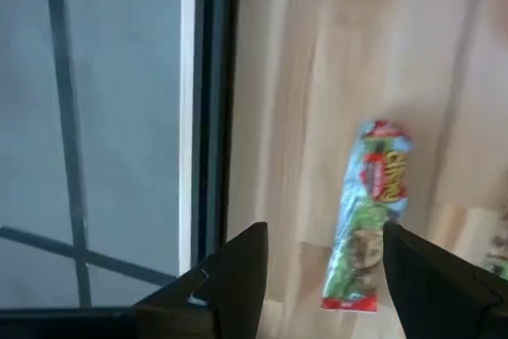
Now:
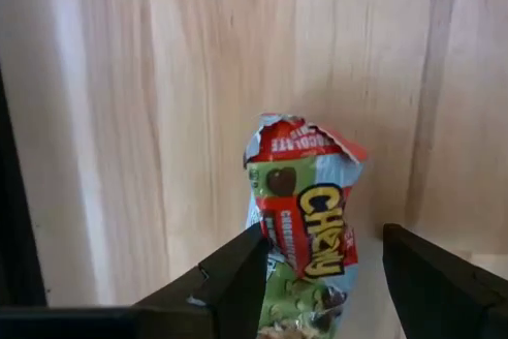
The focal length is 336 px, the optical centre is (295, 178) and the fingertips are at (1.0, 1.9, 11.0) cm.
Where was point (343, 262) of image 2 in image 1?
[399, 195]
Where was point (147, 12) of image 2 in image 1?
[311, 67]
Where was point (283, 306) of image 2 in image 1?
[367, 219]
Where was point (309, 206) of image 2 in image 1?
[389, 159]
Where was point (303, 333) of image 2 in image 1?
[377, 233]
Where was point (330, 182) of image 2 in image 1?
[400, 149]
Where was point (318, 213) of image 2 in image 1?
[393, 163]
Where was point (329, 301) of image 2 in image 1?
[391, 216]
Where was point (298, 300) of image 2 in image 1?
[375, 215]
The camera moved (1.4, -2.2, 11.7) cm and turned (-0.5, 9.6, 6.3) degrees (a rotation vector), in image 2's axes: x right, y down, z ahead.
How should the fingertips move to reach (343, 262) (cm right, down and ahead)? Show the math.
Same point in image 1: (399, 195)
Lens distortion: small
With the camera's turn undone = (399, 195) rotated by (0.5, -9.6, -6.3) degrees = (341, 183)
Parallax in y = 183 − 262 = -79 px
Pixels from centre = 183 − 178 = 5 px
Depth = (focal length × move down − pixels from centre × move ahead) / parallax = (336 × (-2.2) − 5 × 11.7) / (-79) = (-739.2 − 58.5) / (-79) = -797.7 / (-79) = 10.1 cm
Right of the camera = (x − centre x) × depth / focal length = (343 − 295) × 10.1 / 336 = 1.4 cm
Down from the camera = (y − centre y) × depth / focal length = (262 − 178) × 10.1 / 336 = 2.5 cm
Offset = (right, down, depth) − fingertips = (1.4, 2.5, 10.1) − (1.0, 1.9, 11.0) = (0.4, 0.6, -0.9) cm
If I closed now, would that point be between the fingertips? yes
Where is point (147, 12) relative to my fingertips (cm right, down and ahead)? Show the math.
Same point in image 1: (311, 67)
Lens distortion: small
With the camera's turn undone = (311, 67) rotated by (0.5, -9.6, -6.3) degrees = (242, 65)
Parallax in x = 242 − 147 = 95 px
Pixels from centre = 242 − 295 = -53 px
Depth = (focal length × move right − pixels from centre × move ahead) / parallax = (336 × 1.4 − (-53) × 11.7) / 95 = (470.4 − (-620.1)) / 95 = 1090.5 / 95 = 11.5 cm
Right of the camera = (x − centre x) × depth / focal length = (147 − 295) × 11.5 / 336 = -5.1 cm
Down from the camera = (y − centre y) × depth / focal length = (12 − 178) × 11.5 / 336 = -5.7 cm
Offset = (right, down, depth) − fingertips = (-5.1, -5.7, 11.5) − (1.0, 1.9, 11.0) = (-6.1, -7.6, 0.5) cm
If I closed now, would that point be between the fingertips? no
